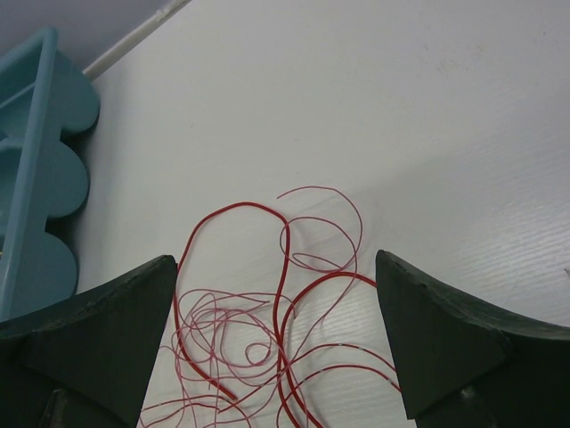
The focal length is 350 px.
What's the distance to point (410, 185) from the camera position? ~10.4 inches
I want to know how far point (527, 253) is from point (362, 353). ~5.0 inches
Camera distance of point (359, 53)? ~12.4 inches
Say which is more distant from the camera: point (527, 253) or point (362, 353). point (362, 353)
What depth would a depth sensor at the camera report for point (105, 28)? ~20.4 inches
How far are point (410, 185) and point (308, 99) from each other? ~5.1 inches
Distance, point (105, 28) to point (394, 335)? ~23.4 inches
Is point (308, 99) or is point (394, 335) the farther one from the camera? point (308, 99)
